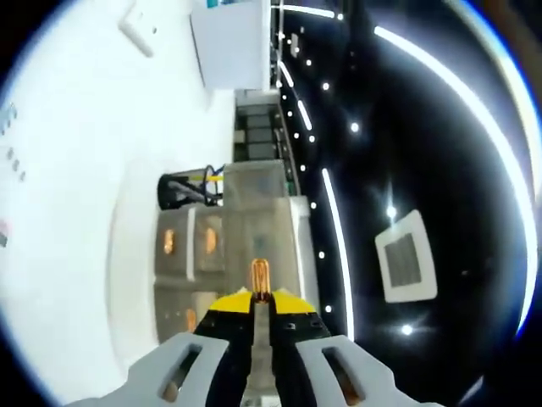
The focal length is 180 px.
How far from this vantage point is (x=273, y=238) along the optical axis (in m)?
0.162

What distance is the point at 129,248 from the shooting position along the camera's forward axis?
185 millimetres

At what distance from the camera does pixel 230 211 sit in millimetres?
168

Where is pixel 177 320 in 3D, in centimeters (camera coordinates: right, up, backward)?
(-12.9, -15.9, -20.1)

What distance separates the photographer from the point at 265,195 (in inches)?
6.75

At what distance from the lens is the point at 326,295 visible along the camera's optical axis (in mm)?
4414

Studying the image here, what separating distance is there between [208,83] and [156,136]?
1.386 feet

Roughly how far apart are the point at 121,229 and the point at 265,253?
0.186 meters

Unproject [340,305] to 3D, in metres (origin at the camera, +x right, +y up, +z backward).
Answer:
(1.812, -2.330, -3.663)

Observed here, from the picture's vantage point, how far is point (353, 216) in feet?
10.525

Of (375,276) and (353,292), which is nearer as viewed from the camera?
(375,276)

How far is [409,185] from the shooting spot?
71.04 inches

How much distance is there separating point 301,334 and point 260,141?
5.846 metres

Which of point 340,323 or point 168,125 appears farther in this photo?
point 340,323

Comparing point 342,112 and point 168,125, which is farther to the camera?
point 342,112

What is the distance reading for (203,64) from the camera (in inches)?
17.32

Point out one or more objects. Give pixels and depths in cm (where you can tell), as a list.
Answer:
- black mesh pen cup (183, 188)
- slim amber-tipped pen (259, 278): 11.8 cm
- white desk (76, 170)

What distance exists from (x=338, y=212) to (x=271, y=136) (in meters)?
3.314
